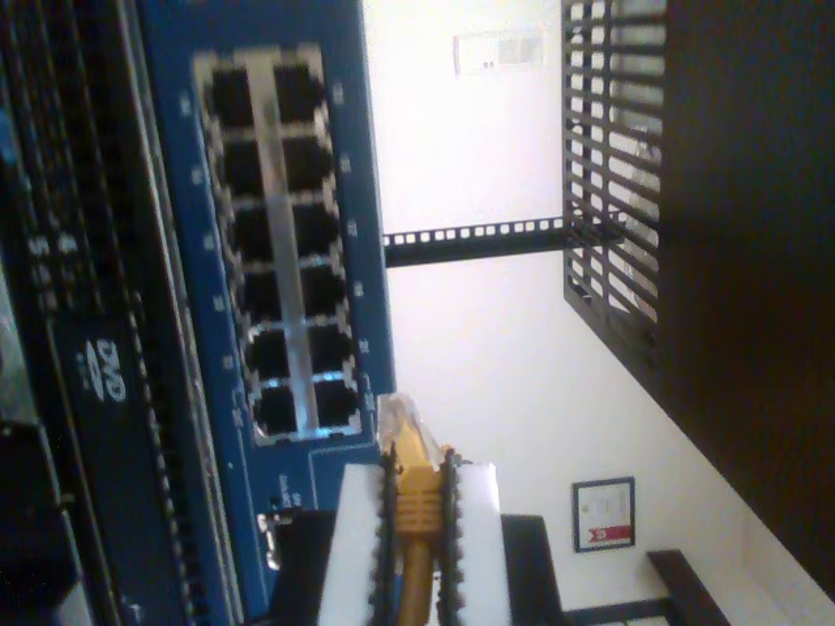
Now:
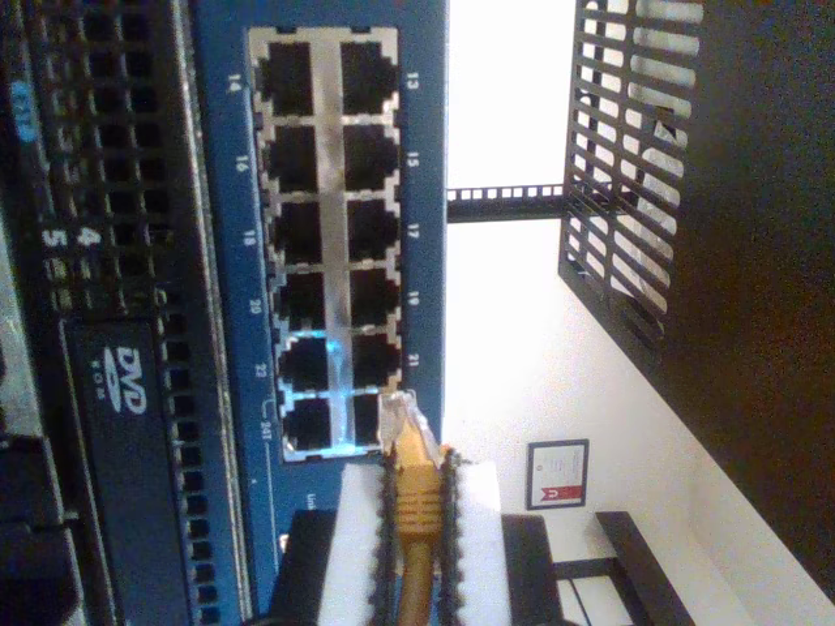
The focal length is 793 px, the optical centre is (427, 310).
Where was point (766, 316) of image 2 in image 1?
[742, 313]
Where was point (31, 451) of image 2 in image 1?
[29, 439]
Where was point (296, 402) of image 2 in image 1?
[263, 390]
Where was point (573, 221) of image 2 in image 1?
[576, 248]
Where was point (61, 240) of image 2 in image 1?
[45, 248]
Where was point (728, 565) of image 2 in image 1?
[788, 601]
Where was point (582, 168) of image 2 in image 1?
[580, 196]
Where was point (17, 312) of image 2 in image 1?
[11, 313]
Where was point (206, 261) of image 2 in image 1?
[168, 261]
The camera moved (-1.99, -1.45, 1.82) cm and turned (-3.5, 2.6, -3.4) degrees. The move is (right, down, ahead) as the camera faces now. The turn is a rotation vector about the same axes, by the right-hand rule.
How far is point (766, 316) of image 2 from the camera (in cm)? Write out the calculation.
In image 1: (742, 313)
Lens distortion: small
Corrected for the turn = (742, 313) rotated by (3.5, -2.6, 3.4) degrees = (702, 282)
Parallax in x = 702 - 766 = -64 px
Pixels from centre = 702 - 427 = 275 px
Depth = (focal length × move right - pixels from centre × move ahead) / parallax = (793 × (-1.99) - 275 × 1.82) / (-64) = (-1578.07 - 500.5) / (-64) = -2078.57 / (-64) = 32.5 cm
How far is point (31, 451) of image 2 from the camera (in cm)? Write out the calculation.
In image 1: (29, 439)
Lens distortion: small
Corrected for the turn = (29, 439) rotated by (3.5, -2.6, 3.4) degrees = (-20, 367)
Parallax in y = 367 - 451 = -84 px
Pixels from centre = 367 - 310 = 57 px
Depth = (focal length × move down - pixels from centre × move ahead) / parallax = (793 × (-1.45) - 57 × 1.82) / (-84) = (-1149.85 - 103.74) / (-84) = -1253.59 / (-84) = 14.9 cm
